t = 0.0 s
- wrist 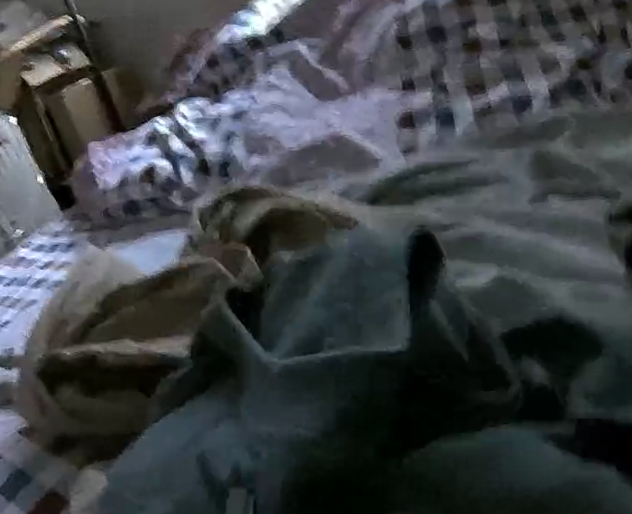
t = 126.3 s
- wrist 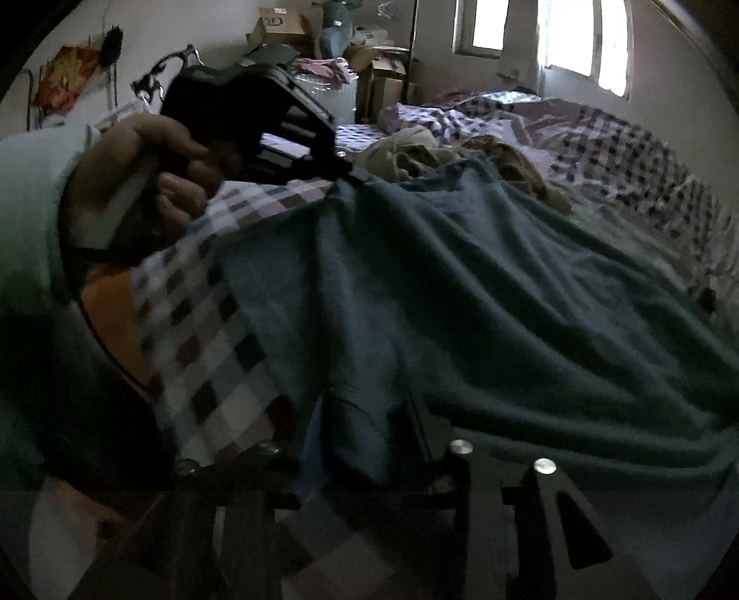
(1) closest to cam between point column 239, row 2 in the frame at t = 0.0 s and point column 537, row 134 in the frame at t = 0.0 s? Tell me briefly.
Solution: That would be point column 537, row 134 in the frame at t = 0.0 s.
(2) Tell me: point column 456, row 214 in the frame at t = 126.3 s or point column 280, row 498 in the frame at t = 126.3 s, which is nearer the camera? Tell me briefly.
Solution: Pretty sure it's point column 280, row 498 in the frame at t = 126.3 s.
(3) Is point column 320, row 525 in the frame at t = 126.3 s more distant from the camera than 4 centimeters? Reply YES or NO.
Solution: YES
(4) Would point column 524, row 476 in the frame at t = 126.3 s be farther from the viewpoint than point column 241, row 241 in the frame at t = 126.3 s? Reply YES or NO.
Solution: NO
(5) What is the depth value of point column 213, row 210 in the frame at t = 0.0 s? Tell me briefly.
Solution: Approximately 40.4 centimeters.
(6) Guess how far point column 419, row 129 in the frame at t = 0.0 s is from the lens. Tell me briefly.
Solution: Looks like 57.6 centimeters.
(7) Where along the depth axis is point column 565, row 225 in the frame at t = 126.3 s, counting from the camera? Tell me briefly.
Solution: It's roughly 24.1 centimeters from the lens.
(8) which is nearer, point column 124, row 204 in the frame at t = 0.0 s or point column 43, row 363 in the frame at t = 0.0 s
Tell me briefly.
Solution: Point column 43, row 363 in the frame at t = 0.0 s sits closer.
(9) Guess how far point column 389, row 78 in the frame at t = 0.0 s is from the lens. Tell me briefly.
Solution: 67.5 centimeters or so.
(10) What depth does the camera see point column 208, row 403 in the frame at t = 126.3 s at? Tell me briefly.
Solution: 14.7 centimeters from the camera.
